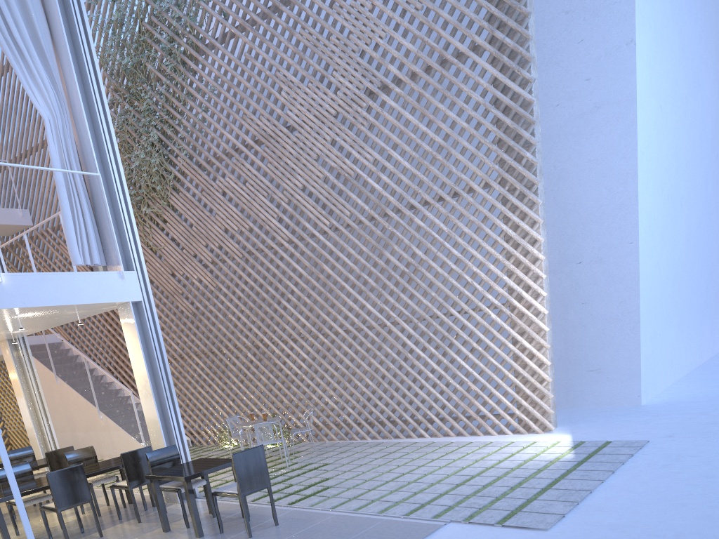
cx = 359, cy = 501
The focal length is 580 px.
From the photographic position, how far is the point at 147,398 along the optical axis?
138 inches

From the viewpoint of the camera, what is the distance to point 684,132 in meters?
5.12

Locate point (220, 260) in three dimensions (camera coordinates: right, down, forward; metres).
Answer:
(-1.27, -2.20, 5.28)

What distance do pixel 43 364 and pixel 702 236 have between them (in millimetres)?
7059

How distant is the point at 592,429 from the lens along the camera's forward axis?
400 cm

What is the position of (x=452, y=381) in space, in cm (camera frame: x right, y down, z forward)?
(70, -90, 433)

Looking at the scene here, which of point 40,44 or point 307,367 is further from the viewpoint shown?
point 307,367

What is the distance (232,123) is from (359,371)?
2.23 m

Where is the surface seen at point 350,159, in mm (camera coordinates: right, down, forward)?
(-84, -3268, 5518)

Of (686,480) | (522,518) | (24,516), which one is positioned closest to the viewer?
(24,516)

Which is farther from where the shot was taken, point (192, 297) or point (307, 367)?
point (192, 297)

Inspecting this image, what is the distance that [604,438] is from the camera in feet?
12.0

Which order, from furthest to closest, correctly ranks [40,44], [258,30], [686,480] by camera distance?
1. [258,30]
2. [40,44]
3. [686,480]

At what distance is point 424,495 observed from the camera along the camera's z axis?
3.00 meters

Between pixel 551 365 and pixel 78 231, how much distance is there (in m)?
3.08

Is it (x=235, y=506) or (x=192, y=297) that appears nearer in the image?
(x=235, y=506)

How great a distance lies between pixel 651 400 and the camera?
4714 millimetres

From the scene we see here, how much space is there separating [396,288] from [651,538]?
9.70 feet

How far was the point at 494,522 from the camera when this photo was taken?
8.06ft

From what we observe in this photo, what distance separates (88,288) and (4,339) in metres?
1.87

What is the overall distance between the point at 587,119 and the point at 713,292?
11.3 feet

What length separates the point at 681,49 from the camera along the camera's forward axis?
486cm

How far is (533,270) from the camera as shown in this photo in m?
3.79
